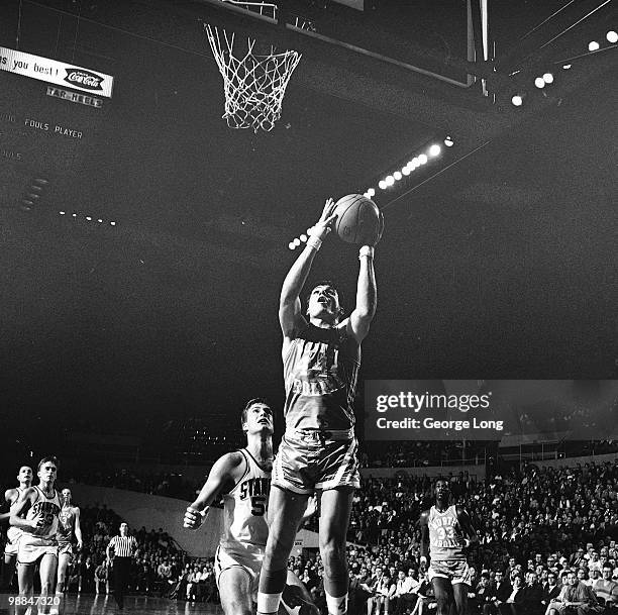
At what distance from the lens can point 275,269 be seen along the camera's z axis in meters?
17.5

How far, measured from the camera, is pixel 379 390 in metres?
17.8

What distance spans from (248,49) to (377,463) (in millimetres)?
13275

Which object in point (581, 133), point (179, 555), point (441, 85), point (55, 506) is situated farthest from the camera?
point (179, 555)

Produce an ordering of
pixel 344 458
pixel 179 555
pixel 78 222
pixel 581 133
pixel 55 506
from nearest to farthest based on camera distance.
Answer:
1. pixel 344 458
2. pixel 55 506
3. pixel 581 133
4. pixel 78 222
5. pixel 179 555

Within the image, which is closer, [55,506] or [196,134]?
[55,506]

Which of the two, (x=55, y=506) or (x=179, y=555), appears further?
(x=179, y=555)

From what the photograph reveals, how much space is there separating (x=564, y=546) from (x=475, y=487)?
4206 millimetres

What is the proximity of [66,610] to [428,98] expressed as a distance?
26.0 ft

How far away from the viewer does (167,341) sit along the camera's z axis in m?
19.5

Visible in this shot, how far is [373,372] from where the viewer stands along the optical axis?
60.8 ft

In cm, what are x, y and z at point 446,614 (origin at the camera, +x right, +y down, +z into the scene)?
(130, 290, 744)

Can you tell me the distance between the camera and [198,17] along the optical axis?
7883mm

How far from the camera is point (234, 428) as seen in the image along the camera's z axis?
67.3 feet

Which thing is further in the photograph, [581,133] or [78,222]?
[78,222]

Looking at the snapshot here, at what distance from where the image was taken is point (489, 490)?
658 inches

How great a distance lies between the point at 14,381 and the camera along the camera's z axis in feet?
66.4

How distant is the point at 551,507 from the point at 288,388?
11.9 meters

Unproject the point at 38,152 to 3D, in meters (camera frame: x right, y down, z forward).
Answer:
(-4.43, -2.53, 12.93)

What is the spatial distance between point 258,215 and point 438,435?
626 centimetres

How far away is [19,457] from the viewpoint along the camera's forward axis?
21.0 meters

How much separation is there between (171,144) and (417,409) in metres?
8.11

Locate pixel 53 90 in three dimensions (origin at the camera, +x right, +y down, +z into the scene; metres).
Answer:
(-3.40, -2.89, 10.48)
